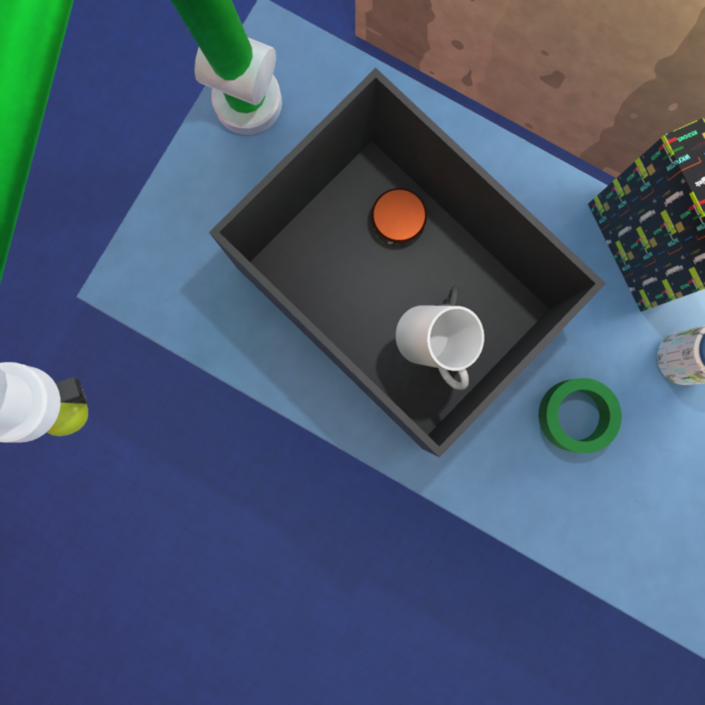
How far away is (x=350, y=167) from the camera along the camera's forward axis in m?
1.14

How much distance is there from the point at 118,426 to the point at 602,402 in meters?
1.17

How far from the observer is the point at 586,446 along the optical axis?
105.9cm

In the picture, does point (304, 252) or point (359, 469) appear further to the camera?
point (359, 469)

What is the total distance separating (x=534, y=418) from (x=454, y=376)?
13.8 centimetres

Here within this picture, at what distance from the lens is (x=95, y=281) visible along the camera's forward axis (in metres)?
1.13

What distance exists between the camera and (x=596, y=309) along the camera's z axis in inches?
44.28

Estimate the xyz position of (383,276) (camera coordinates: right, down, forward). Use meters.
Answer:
(0.049, -0.118, 1.126)

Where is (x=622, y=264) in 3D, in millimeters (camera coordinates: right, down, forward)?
(412, -135, 1113)

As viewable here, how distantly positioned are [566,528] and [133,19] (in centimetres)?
161.3

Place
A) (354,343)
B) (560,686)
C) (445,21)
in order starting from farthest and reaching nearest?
1. (560,686)
2. (445,21)
3. (354,343)

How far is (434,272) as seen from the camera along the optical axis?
1127 millimetres

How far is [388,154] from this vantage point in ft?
3.71

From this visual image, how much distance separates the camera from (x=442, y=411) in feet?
3.64

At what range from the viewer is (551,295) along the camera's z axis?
1.06 metres

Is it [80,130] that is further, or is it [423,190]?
[80,130]

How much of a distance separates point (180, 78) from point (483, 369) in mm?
1207
